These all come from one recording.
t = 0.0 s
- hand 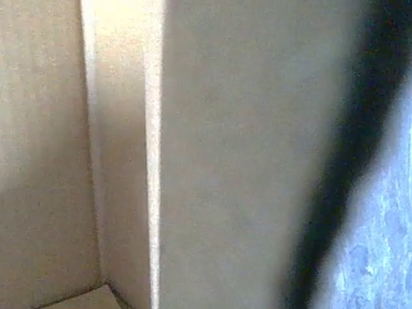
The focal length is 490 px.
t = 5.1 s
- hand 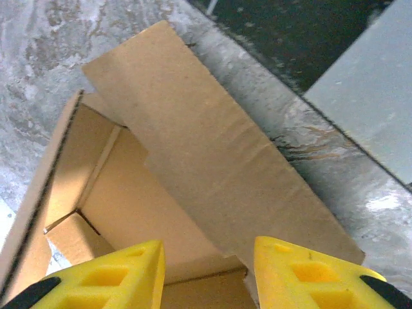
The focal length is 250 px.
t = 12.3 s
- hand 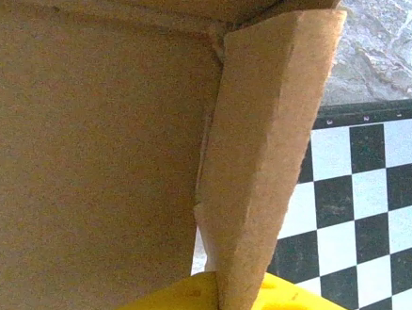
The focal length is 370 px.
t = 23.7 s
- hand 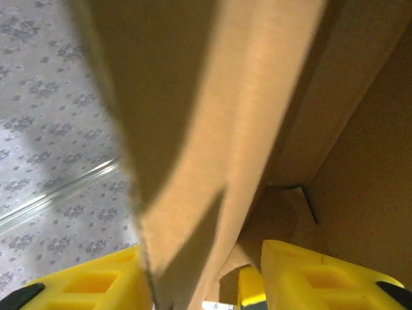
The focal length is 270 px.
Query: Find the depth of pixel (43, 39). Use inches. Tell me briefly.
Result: I'd estimate 16.7 inches.
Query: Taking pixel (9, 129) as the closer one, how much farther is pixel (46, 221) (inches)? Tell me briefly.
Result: Approximately 6.8 inches.
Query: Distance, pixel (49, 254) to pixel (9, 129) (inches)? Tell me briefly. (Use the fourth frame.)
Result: I get 12.3 inches.
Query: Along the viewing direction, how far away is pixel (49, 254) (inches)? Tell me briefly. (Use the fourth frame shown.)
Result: Its depth is about 24.7 inches.
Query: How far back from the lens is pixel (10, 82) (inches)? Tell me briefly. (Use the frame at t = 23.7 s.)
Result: Approximately 17.2 inches.
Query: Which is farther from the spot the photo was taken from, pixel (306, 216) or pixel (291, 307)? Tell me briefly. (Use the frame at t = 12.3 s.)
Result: Pixel (306, 216), I'd say.
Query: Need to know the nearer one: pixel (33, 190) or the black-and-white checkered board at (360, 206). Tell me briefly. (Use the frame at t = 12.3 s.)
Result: The nearer one is pixel (33, 190).
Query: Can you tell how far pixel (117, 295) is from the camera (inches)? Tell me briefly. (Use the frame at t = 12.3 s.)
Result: Somewhere near 4.8 inches.
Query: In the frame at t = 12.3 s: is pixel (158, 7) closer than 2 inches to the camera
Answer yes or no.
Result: No.
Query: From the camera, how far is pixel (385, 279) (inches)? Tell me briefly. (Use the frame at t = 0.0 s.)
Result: I'd say 17.9 inches.
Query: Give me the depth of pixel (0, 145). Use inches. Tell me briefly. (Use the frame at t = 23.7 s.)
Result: I'd say 19.9 inches.
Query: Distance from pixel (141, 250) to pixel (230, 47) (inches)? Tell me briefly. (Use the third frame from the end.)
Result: Close to 4.0 inches.
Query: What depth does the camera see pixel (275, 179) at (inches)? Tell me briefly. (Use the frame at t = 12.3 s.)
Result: It's 2.4 inches away.
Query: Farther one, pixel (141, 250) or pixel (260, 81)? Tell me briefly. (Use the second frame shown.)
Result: pixel (260, 81)
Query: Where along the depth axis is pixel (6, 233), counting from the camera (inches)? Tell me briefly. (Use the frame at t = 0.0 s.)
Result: Depth: 10.4 inches.
